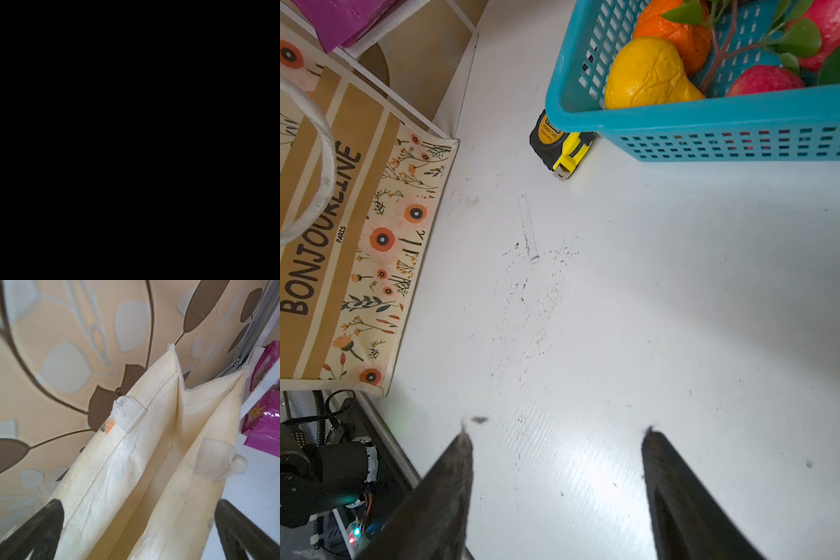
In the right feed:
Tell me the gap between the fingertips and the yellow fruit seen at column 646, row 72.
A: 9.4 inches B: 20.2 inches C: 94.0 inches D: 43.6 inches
A
